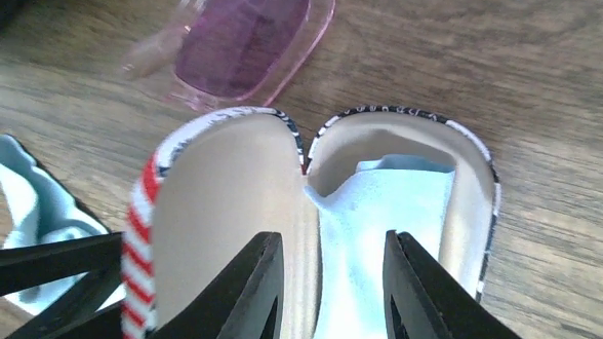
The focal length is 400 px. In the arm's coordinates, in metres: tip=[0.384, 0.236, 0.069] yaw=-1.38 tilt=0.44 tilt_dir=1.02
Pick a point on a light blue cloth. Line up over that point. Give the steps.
Light blue cloth: at (400, 193)
Where the gripper would land: (363, 212)
Offset right in the picture ~ 0.012 m
Offset up in the picture ~ 0.007 m
Picture right, in the arm's axes = (cos(yaw), sin(yaw)) = (cos(-1.38), sin(-1.38)) = (0.190, -0.982)
Picture up, in the arm's axes = (-sin(yaw), cos(yaw)) = (0.982, 0.190)
Move = offset right * picture right + offset up * picture up = 0.012 * (0.190, -0.982) + 0.007 * (0.982, 0.190) = (0.009, -0.010) m
Goal = tip + move = (0.384, 0.236) + (0.009, -0.010) = (0.393, 0.226) m
Distance to move = sqrt(0.009**2 + (-0.010)**2) = 0.013 m
Already lined up (within 0.02 m)? 0.013 < 0.02, so yes
